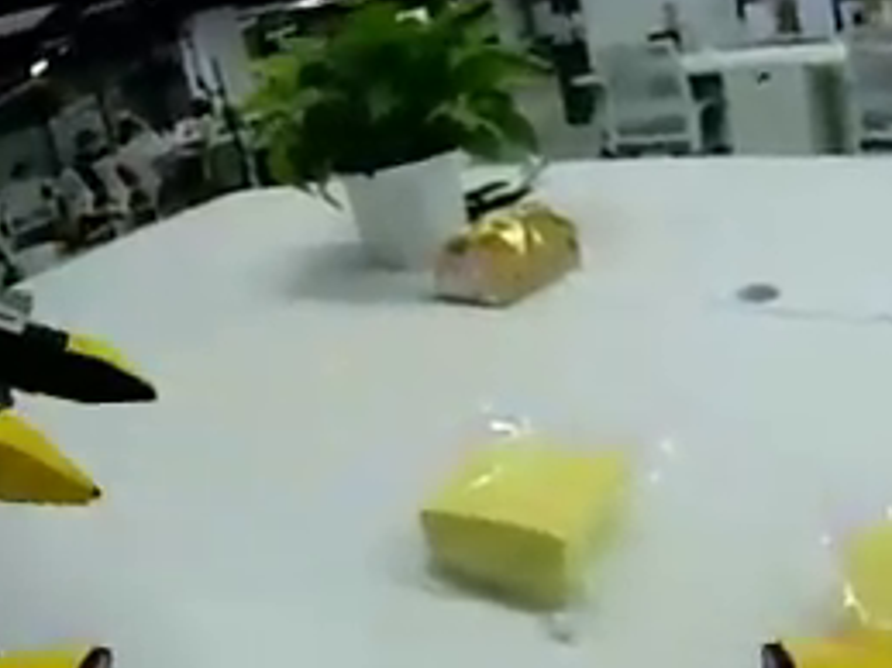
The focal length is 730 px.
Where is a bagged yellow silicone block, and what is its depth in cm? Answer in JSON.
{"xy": [525, 511], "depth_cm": 33.3}
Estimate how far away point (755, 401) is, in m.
0.44
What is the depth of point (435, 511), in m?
0.35
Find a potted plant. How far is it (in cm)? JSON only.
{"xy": [373, 105], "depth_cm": 73.6}
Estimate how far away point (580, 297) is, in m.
0.68
